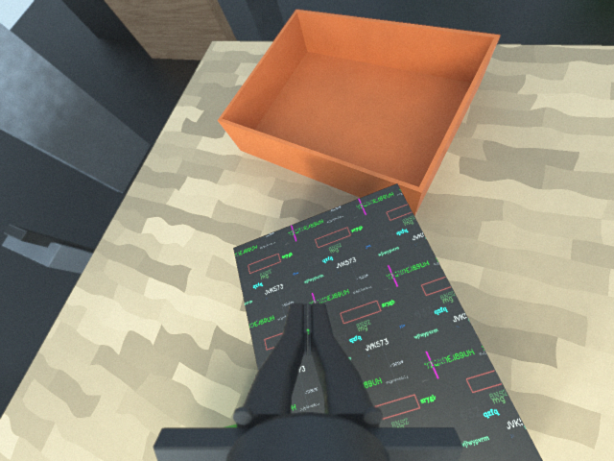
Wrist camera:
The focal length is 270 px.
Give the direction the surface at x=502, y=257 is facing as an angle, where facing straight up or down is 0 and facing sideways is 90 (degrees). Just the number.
0
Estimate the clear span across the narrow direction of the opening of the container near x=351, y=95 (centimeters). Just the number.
18
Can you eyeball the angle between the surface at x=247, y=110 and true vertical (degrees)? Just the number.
0
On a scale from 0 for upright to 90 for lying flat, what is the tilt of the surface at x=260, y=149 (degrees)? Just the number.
0
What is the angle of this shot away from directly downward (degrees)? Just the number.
24
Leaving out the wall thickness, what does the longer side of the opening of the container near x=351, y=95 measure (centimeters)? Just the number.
24
